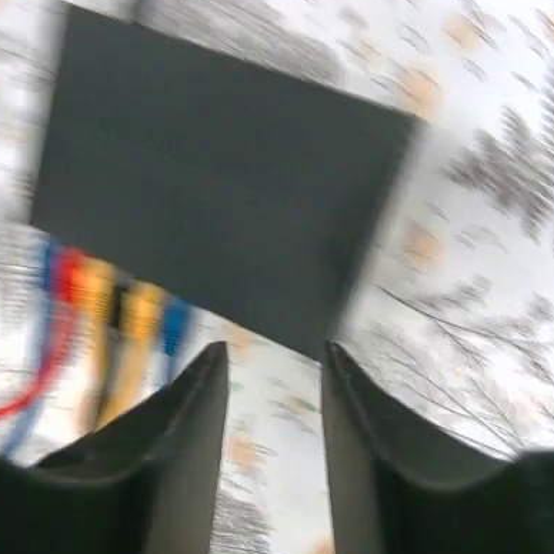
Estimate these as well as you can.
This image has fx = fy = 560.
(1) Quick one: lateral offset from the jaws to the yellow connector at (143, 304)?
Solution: 2.4in left
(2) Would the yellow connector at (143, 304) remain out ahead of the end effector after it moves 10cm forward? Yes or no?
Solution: No
